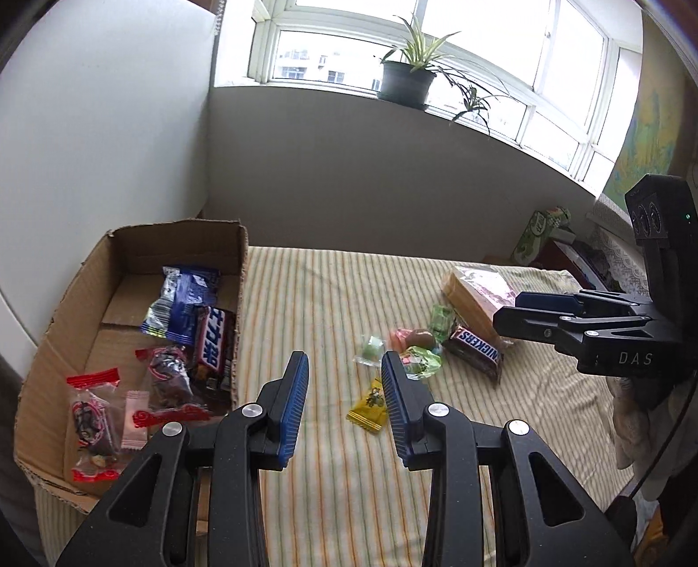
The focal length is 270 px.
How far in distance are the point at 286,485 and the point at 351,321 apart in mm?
163

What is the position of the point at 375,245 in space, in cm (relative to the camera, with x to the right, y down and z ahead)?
(8.5, -11.9, 85.6)

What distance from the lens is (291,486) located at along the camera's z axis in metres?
0.140

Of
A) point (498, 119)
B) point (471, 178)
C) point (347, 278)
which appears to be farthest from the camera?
point (498, 119)

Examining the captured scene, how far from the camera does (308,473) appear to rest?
151 millimetres

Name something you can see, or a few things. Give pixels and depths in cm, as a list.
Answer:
- cardboard box [129,256]: 23.1 cm
- striped cloth [333,296]: 28.6 cm
- yellow candy [370,404]: 19.6 cm

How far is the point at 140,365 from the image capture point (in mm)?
173

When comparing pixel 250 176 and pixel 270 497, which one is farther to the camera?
pixel 250 176

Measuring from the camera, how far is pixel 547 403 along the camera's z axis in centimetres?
22.1

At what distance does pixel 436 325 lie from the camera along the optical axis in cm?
27.8

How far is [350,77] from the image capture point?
1094 mm

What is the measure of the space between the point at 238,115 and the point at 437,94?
1.151 metres

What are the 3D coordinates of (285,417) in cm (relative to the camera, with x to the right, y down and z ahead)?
(-2.0, 4.2, 7.7)

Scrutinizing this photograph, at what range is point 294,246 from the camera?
813 mm

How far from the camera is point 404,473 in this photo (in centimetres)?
16.0

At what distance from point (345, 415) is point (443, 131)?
72.5 cm

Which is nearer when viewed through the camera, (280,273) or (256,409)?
(256,409)

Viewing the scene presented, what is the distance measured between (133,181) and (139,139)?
2.59 inches
